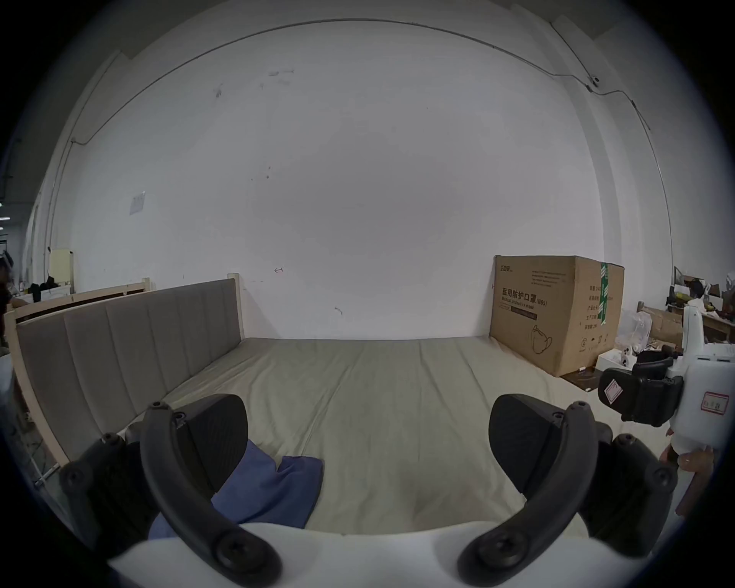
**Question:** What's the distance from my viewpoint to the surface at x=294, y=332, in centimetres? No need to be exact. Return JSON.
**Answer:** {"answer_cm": 119}

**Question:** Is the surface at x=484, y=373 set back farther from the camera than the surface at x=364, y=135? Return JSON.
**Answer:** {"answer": false}

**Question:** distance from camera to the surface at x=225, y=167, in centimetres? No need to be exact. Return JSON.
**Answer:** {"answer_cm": 101}

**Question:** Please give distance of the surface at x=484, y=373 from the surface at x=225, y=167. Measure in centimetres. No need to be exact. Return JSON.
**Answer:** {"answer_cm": 176}

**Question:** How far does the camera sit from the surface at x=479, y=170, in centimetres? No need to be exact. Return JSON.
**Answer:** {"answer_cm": 106}

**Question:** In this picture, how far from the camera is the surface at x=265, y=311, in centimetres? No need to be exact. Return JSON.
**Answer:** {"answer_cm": 116}

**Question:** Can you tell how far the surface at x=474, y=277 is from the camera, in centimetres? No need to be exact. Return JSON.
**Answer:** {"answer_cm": 117}

